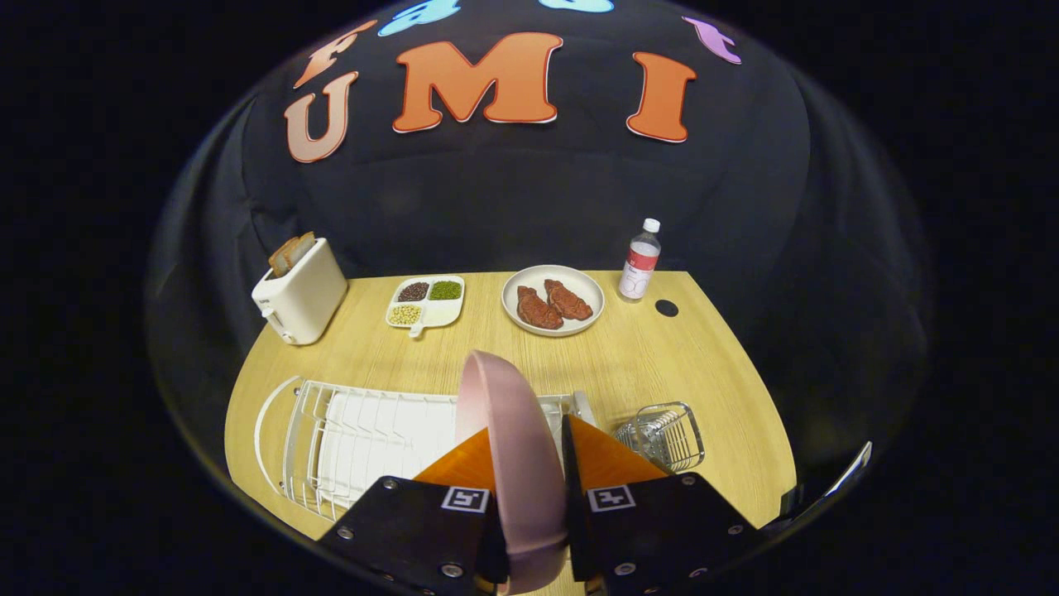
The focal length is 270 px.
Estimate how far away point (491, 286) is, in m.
0.531
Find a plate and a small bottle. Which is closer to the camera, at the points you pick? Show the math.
Plate: at (531, 278), depth ≈ 54.0 cm
Small bottle: at (645, 249), depth ≈ 43.6 cm
Comparison: 43.6 < 54.0
Closer: small bottle
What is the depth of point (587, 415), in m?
0.229
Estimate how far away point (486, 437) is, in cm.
11.0
